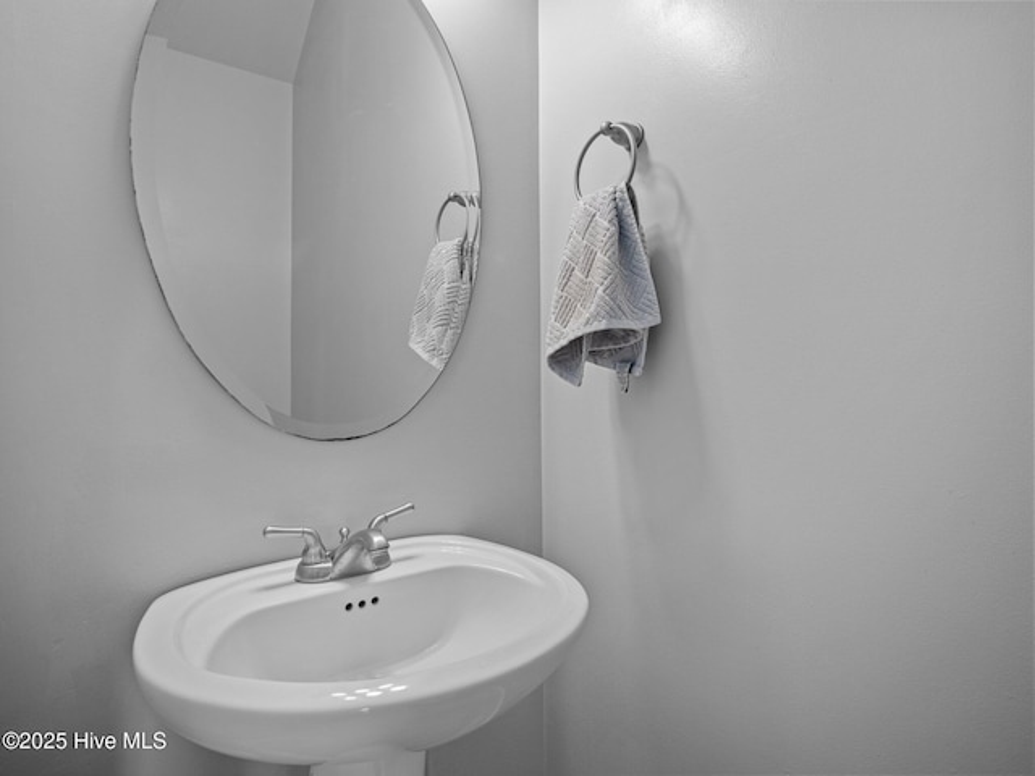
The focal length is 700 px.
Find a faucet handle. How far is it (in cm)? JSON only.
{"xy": [308, 537], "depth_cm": 100.5}
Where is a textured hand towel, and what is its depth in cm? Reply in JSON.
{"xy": [602, 291], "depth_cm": 103.9}
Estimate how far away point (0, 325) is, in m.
0.848
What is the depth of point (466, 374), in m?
1.270
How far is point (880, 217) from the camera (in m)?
0.867
